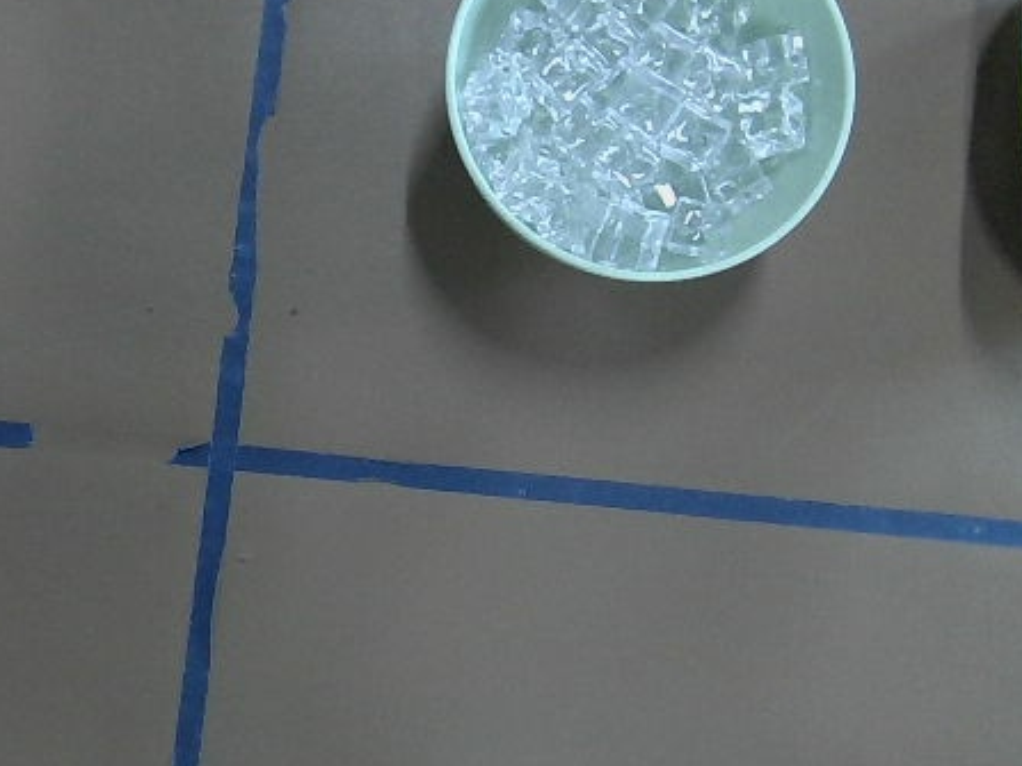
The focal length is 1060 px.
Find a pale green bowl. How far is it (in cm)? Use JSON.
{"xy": [458, 67], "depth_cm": 35.6}
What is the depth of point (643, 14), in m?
0.37
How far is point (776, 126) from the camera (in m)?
0.37
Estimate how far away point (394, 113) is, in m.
0.41
